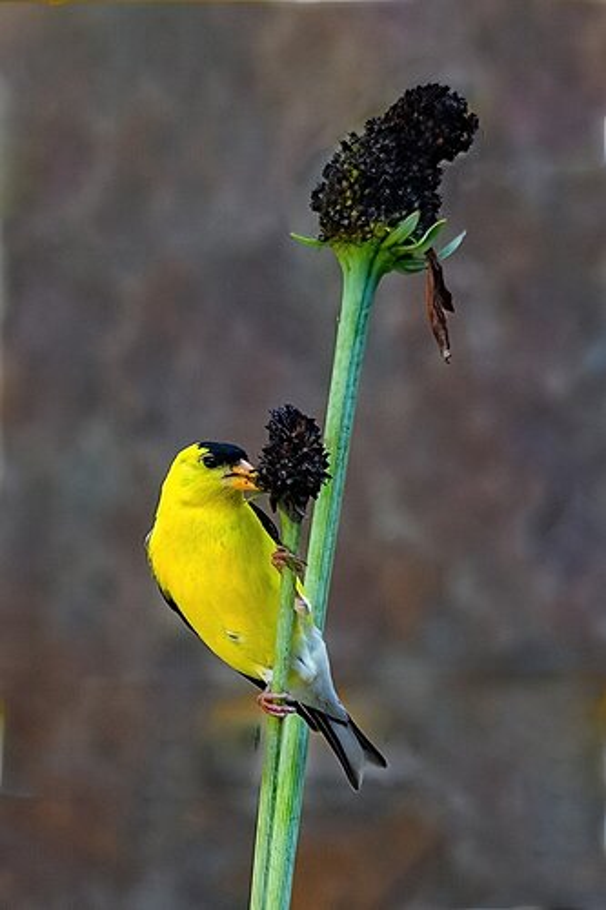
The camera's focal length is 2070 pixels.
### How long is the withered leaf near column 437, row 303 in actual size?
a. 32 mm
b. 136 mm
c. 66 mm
a

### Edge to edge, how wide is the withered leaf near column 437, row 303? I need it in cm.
0.7 cm

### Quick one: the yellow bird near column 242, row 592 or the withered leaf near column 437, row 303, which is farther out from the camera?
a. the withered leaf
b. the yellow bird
b

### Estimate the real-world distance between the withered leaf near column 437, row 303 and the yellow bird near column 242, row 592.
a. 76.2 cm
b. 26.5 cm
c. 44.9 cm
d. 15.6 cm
d

